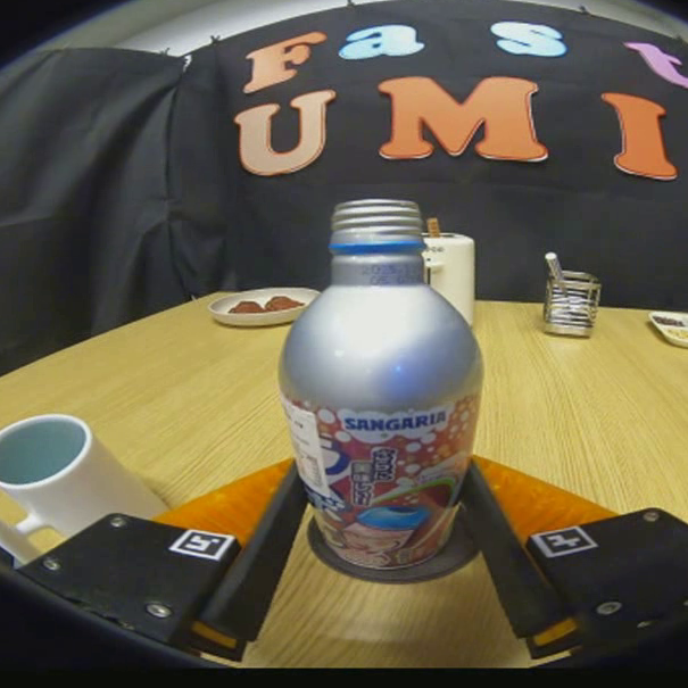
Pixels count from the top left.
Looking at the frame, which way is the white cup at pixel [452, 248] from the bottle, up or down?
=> Up.
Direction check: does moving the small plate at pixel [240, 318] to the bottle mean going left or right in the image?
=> Right.
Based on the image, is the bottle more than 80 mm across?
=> No.
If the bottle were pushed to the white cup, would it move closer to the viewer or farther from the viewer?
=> Farther.
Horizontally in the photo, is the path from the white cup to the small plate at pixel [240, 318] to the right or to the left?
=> Left.
